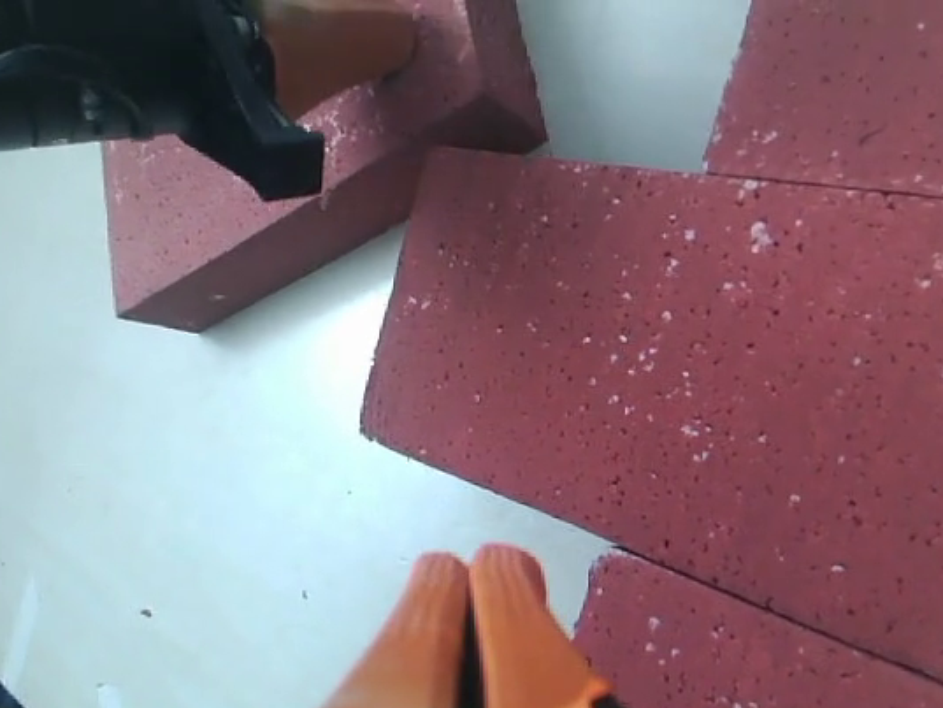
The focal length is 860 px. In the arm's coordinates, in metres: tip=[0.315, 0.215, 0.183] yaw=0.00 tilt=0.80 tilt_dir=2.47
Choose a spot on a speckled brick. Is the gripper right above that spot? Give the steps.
Speckled brick: pixel (770, 385)
Where the gripper would land: (803, 554)
Offset right in the picture ≈ -0.009 m
Offset up in the picture ≈ 0.047 m
Picture right, in the arm's axes = (cos(yaw), sin(yaw)) = (cos(0.00), sin(0.00)) = (1.000, 0.000)
Picture up, in the arm's axes = (-sin(yaw), cos(yaw)) = (0.000, 1.000)
Move = offset right × picture right + offset up × picture up = -0.009 × (1.000, 0.000) + 0.047 × (0.000, 1.000) = (-0.009, 0.047) m
New position = tip + move = (0.315, 0.215) + (-0.009, 0.047) = (0.306, 0.262) m
Length of the move = √((-0.009)² + 0.047²) = 0.048 m
Lined up (within 0.02 m)? 0.048 ≥ 0.02, so no
